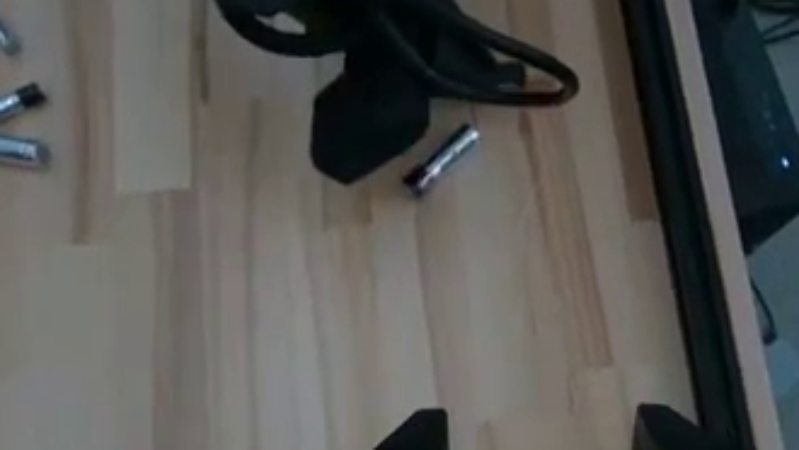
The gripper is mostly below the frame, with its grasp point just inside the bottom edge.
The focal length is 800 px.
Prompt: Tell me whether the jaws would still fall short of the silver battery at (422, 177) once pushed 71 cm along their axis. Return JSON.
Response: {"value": false}

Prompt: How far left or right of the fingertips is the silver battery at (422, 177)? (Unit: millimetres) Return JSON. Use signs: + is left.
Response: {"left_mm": 25}

